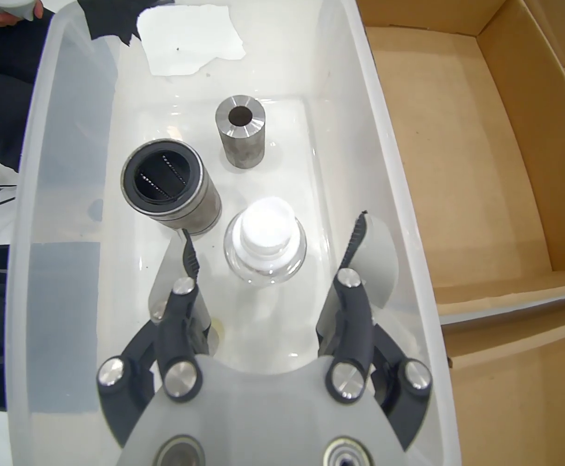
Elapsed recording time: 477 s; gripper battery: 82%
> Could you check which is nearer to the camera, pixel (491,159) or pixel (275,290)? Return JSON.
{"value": "pixel (275,290)"}
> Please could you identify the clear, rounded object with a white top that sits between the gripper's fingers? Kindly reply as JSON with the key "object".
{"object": "bottle"}
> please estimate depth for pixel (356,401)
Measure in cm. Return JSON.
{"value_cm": 5.5}
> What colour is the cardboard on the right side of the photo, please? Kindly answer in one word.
Brown
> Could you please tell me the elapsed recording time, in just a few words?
477 s
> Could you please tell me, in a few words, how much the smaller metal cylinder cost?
Sorry, the photo can't show its price.
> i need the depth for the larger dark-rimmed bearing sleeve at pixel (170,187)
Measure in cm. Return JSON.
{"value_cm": 16.5}
